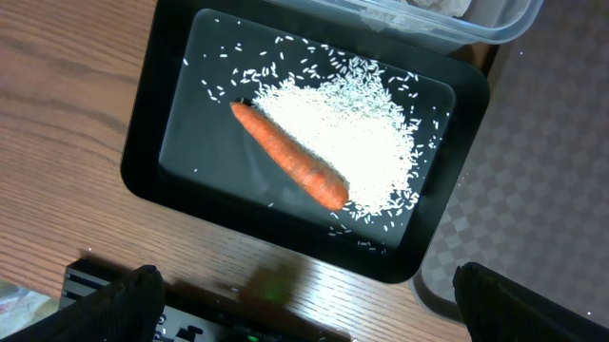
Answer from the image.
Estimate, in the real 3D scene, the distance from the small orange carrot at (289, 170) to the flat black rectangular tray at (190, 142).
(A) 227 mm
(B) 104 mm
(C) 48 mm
B
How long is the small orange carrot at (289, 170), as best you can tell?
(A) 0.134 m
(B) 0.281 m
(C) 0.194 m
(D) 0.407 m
A
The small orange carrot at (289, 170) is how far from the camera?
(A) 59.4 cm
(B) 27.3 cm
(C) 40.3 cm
B
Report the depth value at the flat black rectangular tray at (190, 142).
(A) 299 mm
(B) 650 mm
A
